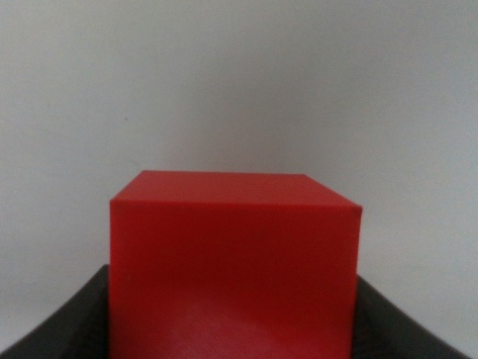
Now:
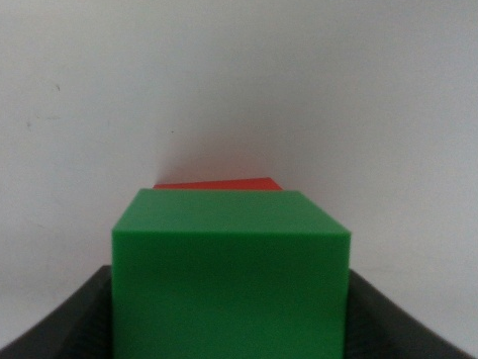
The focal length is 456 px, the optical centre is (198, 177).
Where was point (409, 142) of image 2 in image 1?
[401, 139]
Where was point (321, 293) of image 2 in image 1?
moved
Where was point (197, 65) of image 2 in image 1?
[157, 40]
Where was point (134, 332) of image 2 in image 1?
moved
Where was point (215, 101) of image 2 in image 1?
[178, 85]
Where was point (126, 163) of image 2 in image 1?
[71, 155]
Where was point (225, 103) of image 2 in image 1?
[190, 88]
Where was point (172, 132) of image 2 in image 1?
[126, 121]
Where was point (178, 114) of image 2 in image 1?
[133, 99]
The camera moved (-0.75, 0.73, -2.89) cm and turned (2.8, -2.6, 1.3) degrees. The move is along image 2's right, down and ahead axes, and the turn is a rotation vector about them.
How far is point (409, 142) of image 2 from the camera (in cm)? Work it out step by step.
Match in image 1: (401, 139)
Lens distortion: small
Without the rotation = (401, 139) rotated by (-2.8, 2.6, -1.3) degrees = (425, 156)
Parallax in x = 425 − 409 = 16 px
Pixels from centre = 425 − 198 = 227 px
Depth = (focal length × move right − pixels from centre × move ahead) / parallax = (456 × (-0.75) − 227 × (-2.89)) / 16 = (-342 − (-656.03)) / 16 = 314.03 / 16 = 19.6 cm
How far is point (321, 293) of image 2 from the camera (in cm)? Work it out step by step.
Match in image 1: it moved, so can't triangulate
Estimated depth ≈ 10.9 cm
